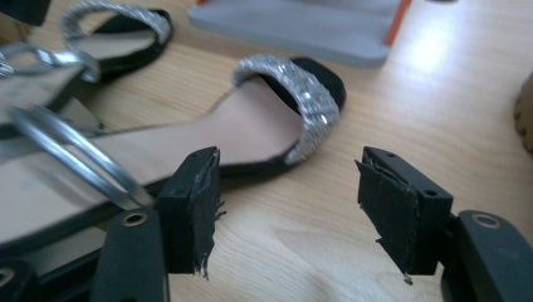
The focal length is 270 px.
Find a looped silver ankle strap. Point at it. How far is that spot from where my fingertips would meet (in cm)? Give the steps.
Where the fingertips would meet: at (287, 166), depth ≈ 11.2 cm
Looped silver ankle strap: at (133, 200), depth ≈ 11.3 cm
Forward = object depth - fingertip depth = 11.3 - 11.2 = 0.1 cm
Right of the fingertips ≈ -6.4 cm
Down from the fingertips ≈ 1.4 cm
Distance = √(forward² + right² + down²) = √(0.1² + (-6.4)² + 1.4²) = 6.6 cm
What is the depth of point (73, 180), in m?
0.119
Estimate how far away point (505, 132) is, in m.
0.205
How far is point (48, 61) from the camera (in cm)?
17.9
